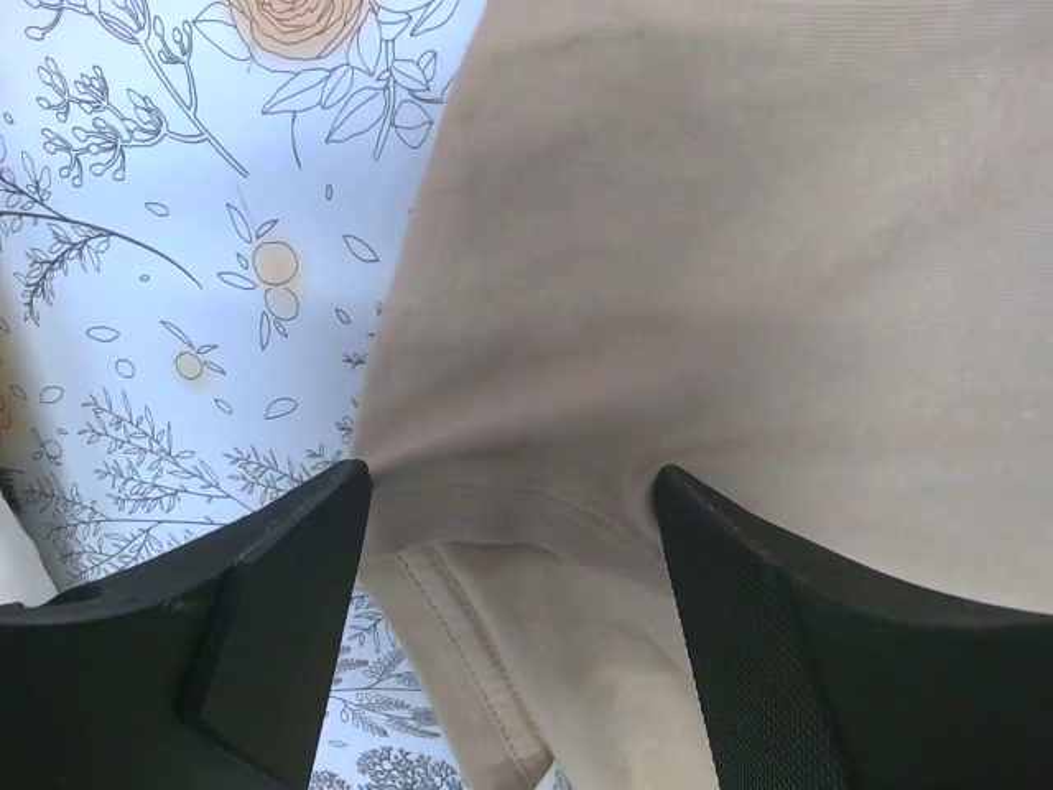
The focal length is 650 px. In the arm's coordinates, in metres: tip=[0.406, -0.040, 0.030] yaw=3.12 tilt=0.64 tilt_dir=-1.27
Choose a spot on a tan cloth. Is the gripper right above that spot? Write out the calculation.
Tan cloth: at (729, 239)
Going straight down, the gripper lands at: (516, 466)
Error right in the image: about 0.045 m
Error up in the image: about 0.054 m
Image right, in the arm's axes = (cos(yaw), sin(yaw)) = (cos(3.12), sin(3.12)) = (-1.000, 0.022)
Image up, in the arm's axes = (-sin(yaw), cos(yaw)) = (-0.022, -1.000)
Move = error right * image right + error up * image up = 0.045 * (-1.000, 0.022) + 0.054 * (-0.022, -1.000) = (-0.046, -0.053) m
Target = tip + move = (0.406, -0.040) + (-0.046, -0.053) = (0.360, -0.093) m
Length of the move = sqrt((-0.046)^2 + (-0.053)^2) = 0.070 m
Lined up (within 0.02 m)? 0.070 >= 0.02, so no
